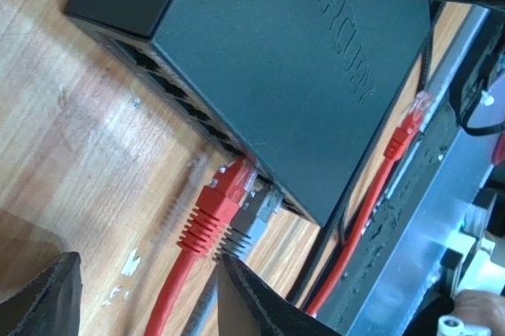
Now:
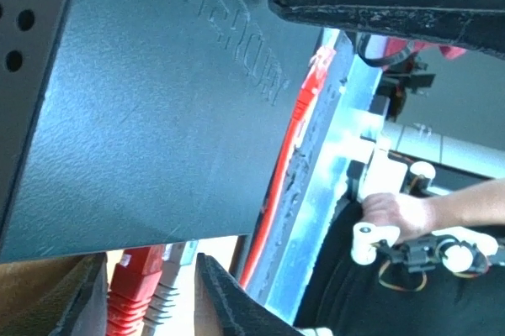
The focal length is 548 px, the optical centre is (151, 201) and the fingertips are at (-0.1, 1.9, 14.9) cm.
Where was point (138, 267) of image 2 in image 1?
[223, 189]
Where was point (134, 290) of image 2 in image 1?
[216, 206]
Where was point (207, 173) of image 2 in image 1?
[296, 110]
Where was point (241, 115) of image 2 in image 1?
[330, 88]
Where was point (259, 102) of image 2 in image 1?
[347, 89]
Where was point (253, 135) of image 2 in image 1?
[338, 117]
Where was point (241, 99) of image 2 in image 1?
[329, 78]
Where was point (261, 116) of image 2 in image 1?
[347, 105]
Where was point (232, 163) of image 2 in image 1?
[317, 125]
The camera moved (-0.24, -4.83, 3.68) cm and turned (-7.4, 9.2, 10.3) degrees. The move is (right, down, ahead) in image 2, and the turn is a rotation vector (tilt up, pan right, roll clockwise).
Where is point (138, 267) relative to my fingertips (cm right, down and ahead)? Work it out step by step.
Match in image 1: (223, 189)
Lens distortion: small
Without the rotation = (223, 189) rotated by (7.4, -9.2, -10.3) degrees = (126, 113)
Disparity in y = 113 - 267 = -154 px
Pixels from centre = 113 - 201 = -88 px
Depth = (focal length * move down - pixels from centre * move ahead) / disparity = (548 * (-4.83) - (-88) * 3.68) / (-154) = (-2646.84 - (-323.84)) / (-154) = -2323 / (-154) = 15.1 cm
Right of the camera = (x - centre x) * depth / focal length = (138 - 151) * 15.1 / 548 = -0.4 cm
Down from the camera = (y - centre y) * depth / focal length = (267 - 201) * 15.1 / 548 = 1.8 cm
From the fingertips = (right, down, depth) - fingertips = (-0.4, 1.8, 15.1) - (-0.1, 1.9, 14.9) = (-0.3, -0.1, 0.2) cm
Is that point where the fingertips would close? yes
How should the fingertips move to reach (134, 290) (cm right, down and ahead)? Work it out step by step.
Match in image 1: (216, 206)
Lens distortion: small
Without the rotation = (216, 206) rotated by (7.4, -9.2, -10.3) degrees = (122, 131)
Disparity in y = 131 - 290 = -159 px
Pixels from centre = 131 - 201 = -70 px
Depth = (focal length * move down - pixels from centre * move ahead) / disparity = (548 * (-4.83) - (-70) * 3.68) / (-159) = (-2646.84 - (-257.6)) / (-159) = -2389.24 / (-159) = 15.0 cm
Right of the camera = (x - centre x) * depth / focal length = (134 - 151) * 15.0 / 548 = -0.5 cm
Down from the camera = (y - centre y) * depth / focal length = (290 - 201) * 15.0 / 548 = 2.4 cm
From the fingertips = (right, down, depth) - fingertips = (-0.5, 2.4, 15.0) - (-0.1, 1.9, 14.9) = (-0.4, 0.5, 0.1) cm
Is that point where the fingertips would close? yes
